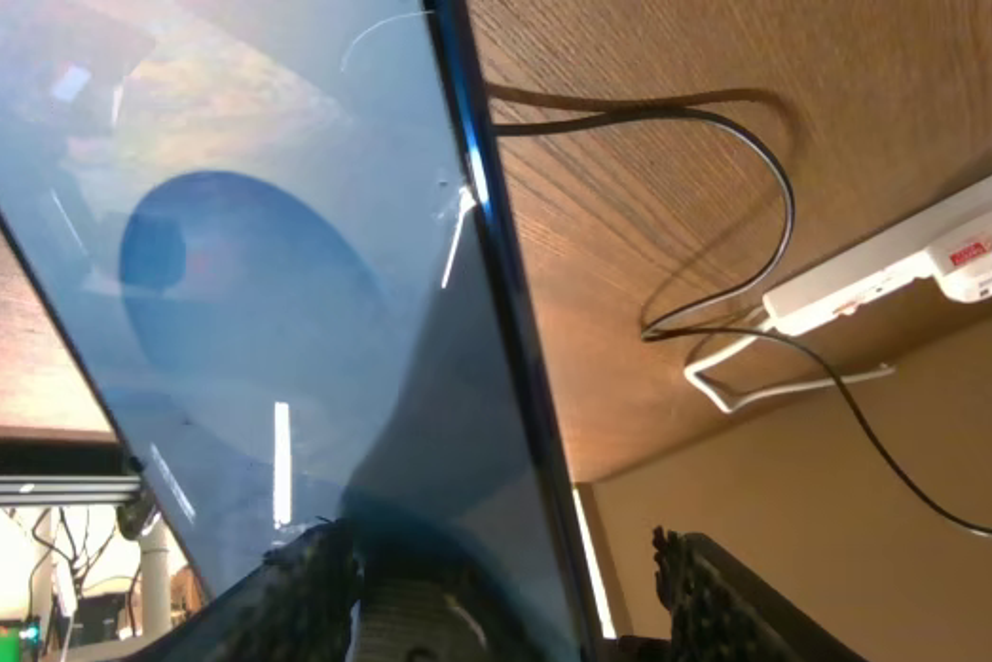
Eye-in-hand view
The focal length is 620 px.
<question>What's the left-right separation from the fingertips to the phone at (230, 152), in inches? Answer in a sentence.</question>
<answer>For the fingers to line up with the phone, the hand should shift 1.3 inches to the left.</answer>
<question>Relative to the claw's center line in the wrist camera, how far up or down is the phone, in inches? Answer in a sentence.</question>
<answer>In the wrist view, the vertical jog that puts the tool tip in line with the phone is 2.4 inches up.</answer>
